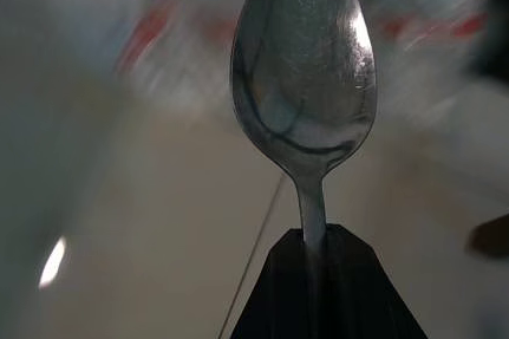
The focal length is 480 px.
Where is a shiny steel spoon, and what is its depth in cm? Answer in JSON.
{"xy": [302, 59], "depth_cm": 11.9}
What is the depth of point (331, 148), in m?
0.118
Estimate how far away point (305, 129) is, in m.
0.118
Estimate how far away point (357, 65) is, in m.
0.123
